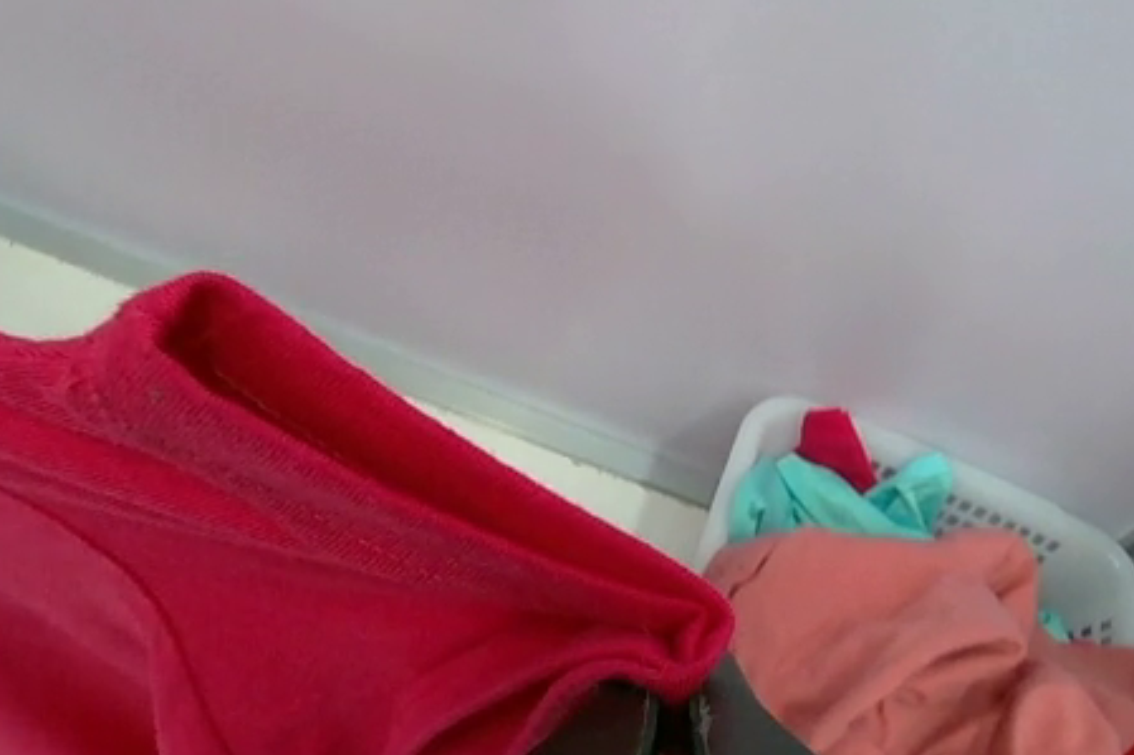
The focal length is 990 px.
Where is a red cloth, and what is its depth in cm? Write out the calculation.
Pixel: (832, 443)
Endpoints: (804, 423), (872, 462)
Span in pixels = sqrt((872 - 804)^2 + (462 - 423)^2) = 78 px
Real span: about 4.7 cm
Distance = focal length * real span / span in pixels = 990 * 4.7 / 78 = 59.7 cm
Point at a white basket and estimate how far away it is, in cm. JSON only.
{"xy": [1089, 579], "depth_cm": 60.4}
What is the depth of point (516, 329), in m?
0.588
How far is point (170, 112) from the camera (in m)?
0.508
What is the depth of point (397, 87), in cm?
46.2
